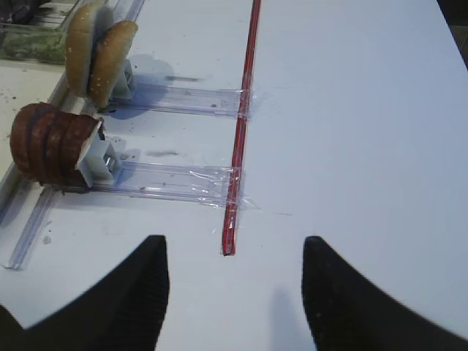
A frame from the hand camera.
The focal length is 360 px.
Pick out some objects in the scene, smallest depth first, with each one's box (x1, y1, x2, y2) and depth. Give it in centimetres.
brown burger patty: [10, 103, 42, 179], 28.4 cm
brown burger patty: [29, 111, 59, 184], 28.5 cm
brown burger patty: [45, 113, 78, 185], 29.3 cm
brown burger patty: [59, 115, 98, 185], 29.7 cm
white plastic block: [76, 121, 121, 188], 29.9 cm
red plastic strip: [222, 0, 261, 256], 30.1 cm
white plastic block: [111, 59, 135, 100], 37.7 cm
clear plastic rail: [109, 76, 241, 118], 39.7 cm
green pickle: [0, 31, 65, 64], 41.5 cm

